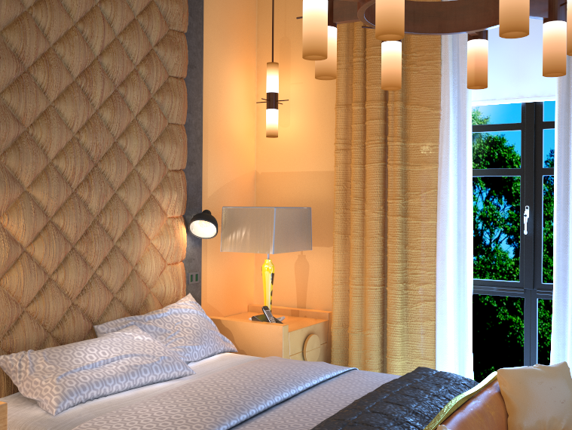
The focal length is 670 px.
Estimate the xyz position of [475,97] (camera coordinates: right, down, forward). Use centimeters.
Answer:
(128, -79, 445)

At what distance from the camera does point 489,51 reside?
4.40 m

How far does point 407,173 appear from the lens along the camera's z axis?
4.33 m

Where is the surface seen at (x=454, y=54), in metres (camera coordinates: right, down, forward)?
(1.08, -1.02, 4.20)

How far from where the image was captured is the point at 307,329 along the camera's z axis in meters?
4.45

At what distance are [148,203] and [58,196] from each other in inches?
26.6

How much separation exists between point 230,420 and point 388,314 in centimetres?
185

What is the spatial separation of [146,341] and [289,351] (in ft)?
3.47

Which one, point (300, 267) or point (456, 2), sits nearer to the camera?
point (456, 2)

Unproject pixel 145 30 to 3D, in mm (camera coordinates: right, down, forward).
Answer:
(-832, -1097, 4008)

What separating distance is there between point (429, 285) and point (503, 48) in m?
1.64

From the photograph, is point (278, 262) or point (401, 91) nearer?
point (401, 91)

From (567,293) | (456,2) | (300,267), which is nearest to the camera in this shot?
(456,2)

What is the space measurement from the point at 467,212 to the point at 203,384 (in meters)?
2.03

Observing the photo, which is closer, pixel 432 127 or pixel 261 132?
pixel 432 127

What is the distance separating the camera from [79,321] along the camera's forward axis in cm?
359

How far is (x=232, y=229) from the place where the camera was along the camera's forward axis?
14.4 ft

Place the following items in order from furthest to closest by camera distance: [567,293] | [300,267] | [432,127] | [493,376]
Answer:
[300,267]
[432,127]
[567,293]
[493,376]

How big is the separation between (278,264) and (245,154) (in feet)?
2.83

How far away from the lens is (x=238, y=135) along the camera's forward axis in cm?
494

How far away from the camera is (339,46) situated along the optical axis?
178 inches

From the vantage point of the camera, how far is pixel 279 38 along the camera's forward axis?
501cm

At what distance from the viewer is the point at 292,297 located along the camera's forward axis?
4.97 meters
